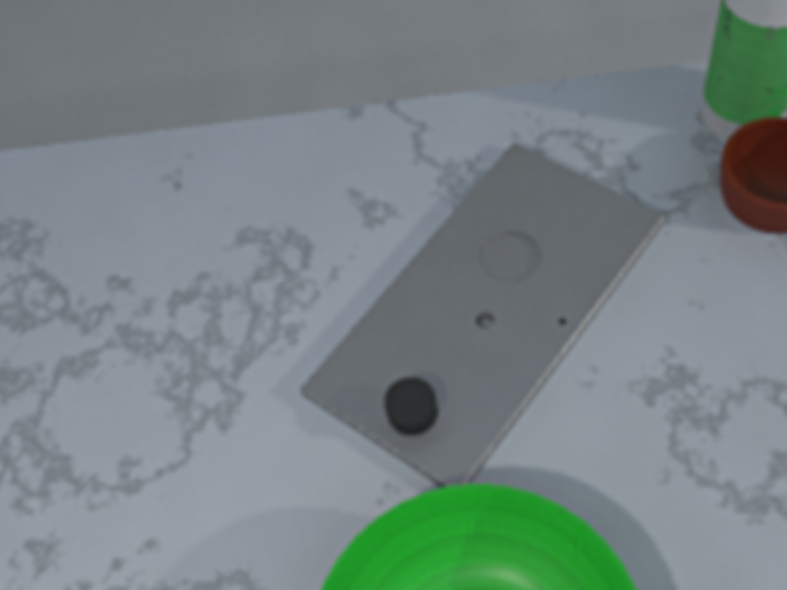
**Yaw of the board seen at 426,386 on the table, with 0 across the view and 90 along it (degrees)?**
53

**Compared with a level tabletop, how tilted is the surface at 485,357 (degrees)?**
0

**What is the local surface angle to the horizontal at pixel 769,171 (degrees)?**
0

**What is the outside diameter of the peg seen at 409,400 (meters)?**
0.026

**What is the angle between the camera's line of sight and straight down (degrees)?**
33

